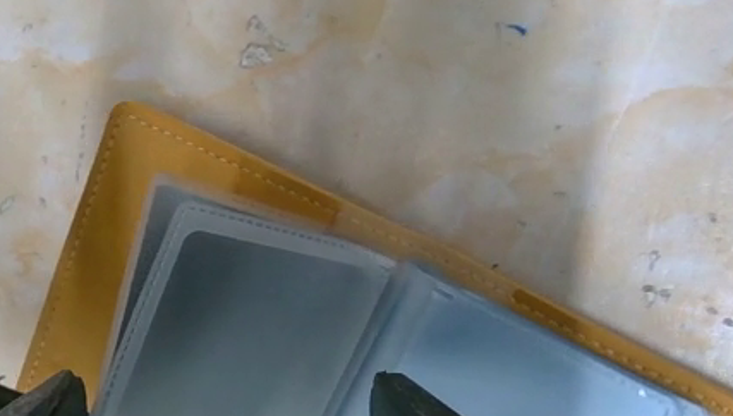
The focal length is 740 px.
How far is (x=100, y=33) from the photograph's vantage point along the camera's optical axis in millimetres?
190

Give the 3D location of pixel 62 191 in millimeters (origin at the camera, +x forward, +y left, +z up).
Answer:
(196, 83, 5)

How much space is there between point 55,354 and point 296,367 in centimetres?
8.3

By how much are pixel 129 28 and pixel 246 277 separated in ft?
0.273

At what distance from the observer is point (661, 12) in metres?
0.158

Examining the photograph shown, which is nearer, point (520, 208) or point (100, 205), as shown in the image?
point (520, 208)

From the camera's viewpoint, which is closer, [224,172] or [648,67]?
[648,67]

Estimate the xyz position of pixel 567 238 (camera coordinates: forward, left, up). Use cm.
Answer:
(16.4, -4.1, -0.7)

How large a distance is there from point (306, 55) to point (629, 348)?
0.095 meters

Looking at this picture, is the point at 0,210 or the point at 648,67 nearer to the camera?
the point at 648,67

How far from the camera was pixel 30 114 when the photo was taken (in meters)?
0.197

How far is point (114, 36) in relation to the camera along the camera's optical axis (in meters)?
0.189

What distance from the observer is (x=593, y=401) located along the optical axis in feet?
0.514

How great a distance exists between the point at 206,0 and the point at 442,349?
9.9 cm

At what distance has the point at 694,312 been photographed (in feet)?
0.522

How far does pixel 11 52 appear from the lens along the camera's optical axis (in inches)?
7.75

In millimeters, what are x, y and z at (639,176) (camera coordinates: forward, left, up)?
(160, -54, 6)

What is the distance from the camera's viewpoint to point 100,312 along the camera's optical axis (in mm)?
194

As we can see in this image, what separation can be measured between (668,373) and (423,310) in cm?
5.1

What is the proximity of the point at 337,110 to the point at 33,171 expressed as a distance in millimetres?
89

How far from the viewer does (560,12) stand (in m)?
0.162
